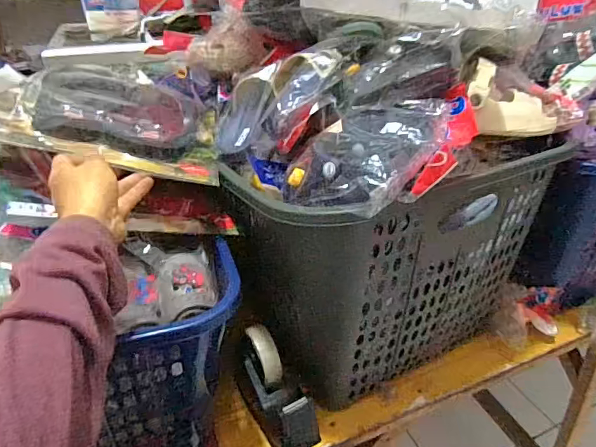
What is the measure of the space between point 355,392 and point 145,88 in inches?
19.46

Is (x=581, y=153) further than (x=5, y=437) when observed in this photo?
Yes

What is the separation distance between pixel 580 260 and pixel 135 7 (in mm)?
1017

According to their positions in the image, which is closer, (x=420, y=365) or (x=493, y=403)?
(x=420, y=365)

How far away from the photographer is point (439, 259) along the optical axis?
0.51 meters

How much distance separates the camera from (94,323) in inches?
12.10

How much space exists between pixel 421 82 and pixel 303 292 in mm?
313

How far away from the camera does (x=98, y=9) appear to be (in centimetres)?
96.2

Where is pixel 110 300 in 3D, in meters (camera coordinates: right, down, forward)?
(-0.142, 0.059, 0.344)

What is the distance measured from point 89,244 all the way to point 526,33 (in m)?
0.53

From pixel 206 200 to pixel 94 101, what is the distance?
17.9 centimetres

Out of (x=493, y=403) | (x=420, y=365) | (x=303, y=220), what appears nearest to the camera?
(x=303, y=220)

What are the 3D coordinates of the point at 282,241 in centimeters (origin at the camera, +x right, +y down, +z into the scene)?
(-2.0, 2.4, 61.3)

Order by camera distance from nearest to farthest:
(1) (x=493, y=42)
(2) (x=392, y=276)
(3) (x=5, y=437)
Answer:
(3) (x=5, y=437)
(2) (x=392, y=276)
(1) (x=493, y=42)

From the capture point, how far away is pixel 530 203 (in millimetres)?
552

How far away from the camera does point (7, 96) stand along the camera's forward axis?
51.4cm

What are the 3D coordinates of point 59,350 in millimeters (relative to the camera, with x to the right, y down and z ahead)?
(-143, 77, 276)

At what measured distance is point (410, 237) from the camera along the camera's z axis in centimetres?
45.7

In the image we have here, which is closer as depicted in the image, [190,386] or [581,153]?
[190,386]

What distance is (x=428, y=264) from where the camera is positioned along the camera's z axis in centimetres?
50.1

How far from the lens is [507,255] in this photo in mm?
595

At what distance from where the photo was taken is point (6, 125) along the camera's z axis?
43.1 centimetres

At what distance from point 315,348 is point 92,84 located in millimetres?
450
